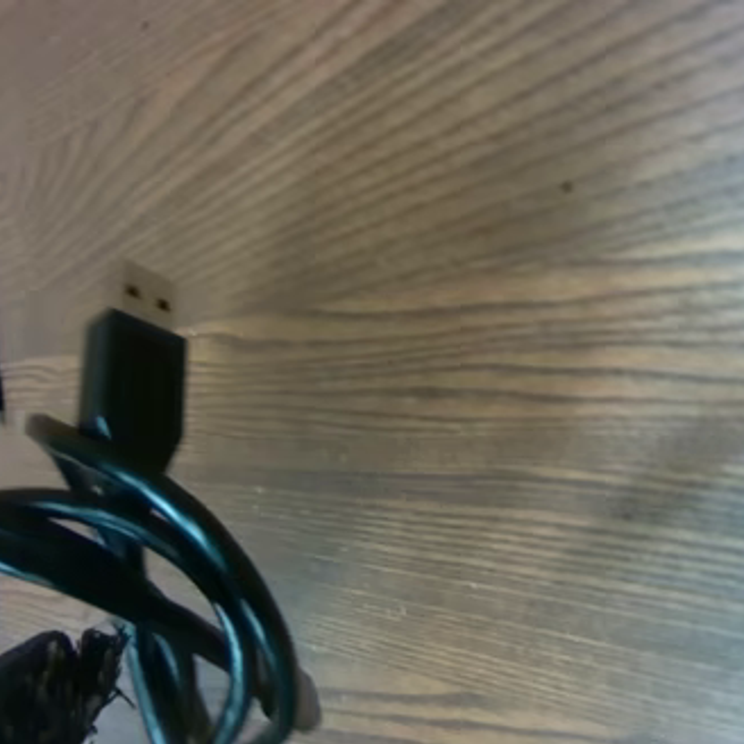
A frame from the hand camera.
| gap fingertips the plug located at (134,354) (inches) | 3.1 |
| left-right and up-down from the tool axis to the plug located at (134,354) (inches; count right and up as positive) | -2.2, 1.0 |
